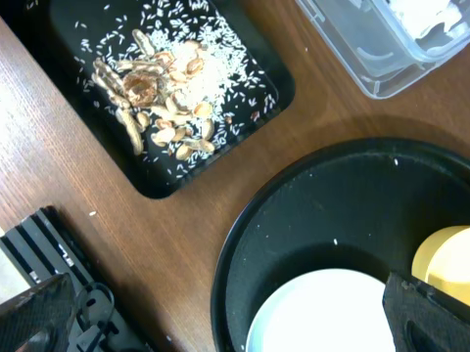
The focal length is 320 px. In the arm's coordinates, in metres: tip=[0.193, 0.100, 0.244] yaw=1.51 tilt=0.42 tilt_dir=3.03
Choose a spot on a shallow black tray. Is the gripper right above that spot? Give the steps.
Shallow black tray: at (372, 192)
Going straight down, the gripper lands at: (227, 199)
Error right in the picture ≈ 0.162 m
Error up in the picture ≈ 0.010 m
Picture right, in the arm's axes = (cos(yaw), sin(yaw)) = (cos(1.51), sin(1.51)) = (0.061, 0.998)
Picture up, in the arm's axes = (-sin(yaw), cos(yaw)) = (-0.998, 0.061)
Move = error right × picture right + error up × picture up = 0.162 × (0.061, 0.998) + 0.010 × (-0.998, 0.061) = (0.000, 0.162) m
New position = tip + move = (0.193, 0.100) + (0.000, 0.162) = (0.193, 0.262) m
Length of the move = √(0.000² + 0.162²) = 0.162 m
Lined up (within 0.02 m)? 0.162 ≥ 0.02, so no
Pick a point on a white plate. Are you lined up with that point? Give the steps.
White plate: at (320, 316)
Going straight down, the gripper lands at: (227, 199)
Error right in the picture ≈ 0.107 m
Error up in the picture ≈ -0.132 m
Picture right, in the arm's axes = (cos(yaw), sin(yaw)) = (cos(1.51), sin(1.51)) = (0.061, 0.998)
Picture up, in the arm's axes = (-sin(yaw), cos(yaw)) = (-0.998, 0.061)
Move = error right × picture right + error up × picture up = 0.107 × (0.061, 0.998) + (-0.132) × (-0.998, 0.061) = (0.138, 0.099) m
New position = tip + move = (0.193, 0.100) + (0.138, 0.099) = (0.331, 0.199) m
Length of the move = √(0.138² + 0.099²) = 0.170 m
Lined up (within 0.02 m)? 0.170 ≥ 0.02, so no
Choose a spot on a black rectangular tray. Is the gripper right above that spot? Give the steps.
Black rectangular tray: at (46, 21)
Going straight down, the gripper lands at: (227, 199)
Error right in the picture ≈ -0.196 m
Error up in the picture ≈ 0.192 m
Picture right, in the arm's axes = (cos(yaw), sin(yaw)) = (cos(1.51), sin(1.51)) = (0.061, 0.998)
Picture up, in the arm's axes = (-sin(yaw), cos(yaw)) = (-0.998, 0.061)
Move = error right × picture right + error up × picture up = -0.196 × (0.061, 0.998) + 0.192 × (-0.998, 0.061) = (-0.204, -0.184) m
New position = tip + move = (0.193, 0.100) + (-0.204, -0.184) = (-0.011, -0.084) m
Length of the move = √((-0.204)² + (-0.184)²) = 0.275 m
Lined up (within 0.02 m)? 0.275 ≥ 0.02, so no
